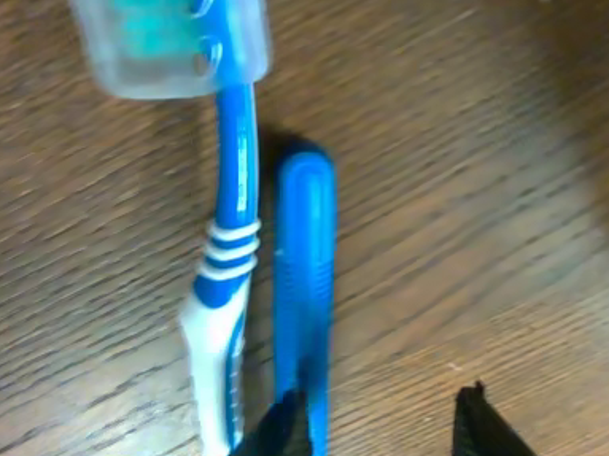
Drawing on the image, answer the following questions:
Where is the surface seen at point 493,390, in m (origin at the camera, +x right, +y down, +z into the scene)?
(0.048, 0.041, 0.124)

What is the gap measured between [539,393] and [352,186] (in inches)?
3.04

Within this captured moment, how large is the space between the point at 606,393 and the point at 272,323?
9.3cm

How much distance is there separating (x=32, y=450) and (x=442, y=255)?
99 millimetres

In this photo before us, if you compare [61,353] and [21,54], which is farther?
[61,353]

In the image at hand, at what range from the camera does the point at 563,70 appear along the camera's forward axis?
93 mm

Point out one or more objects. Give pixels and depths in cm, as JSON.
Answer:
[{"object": "blue stick", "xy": [306, 264], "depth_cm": 9.9}]

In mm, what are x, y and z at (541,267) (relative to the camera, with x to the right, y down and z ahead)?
(54, 9, 110)

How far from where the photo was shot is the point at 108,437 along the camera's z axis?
0.12 m

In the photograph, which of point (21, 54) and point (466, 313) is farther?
point (466, 313)

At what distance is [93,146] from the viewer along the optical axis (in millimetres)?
95

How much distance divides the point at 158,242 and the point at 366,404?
6.1cm

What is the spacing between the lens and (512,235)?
0.350 feet

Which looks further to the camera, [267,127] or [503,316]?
[503,316]

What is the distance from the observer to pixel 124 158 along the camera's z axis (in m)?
0.10

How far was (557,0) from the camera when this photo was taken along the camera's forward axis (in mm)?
87

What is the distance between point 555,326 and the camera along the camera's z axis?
0.12m

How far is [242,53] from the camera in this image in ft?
0.27
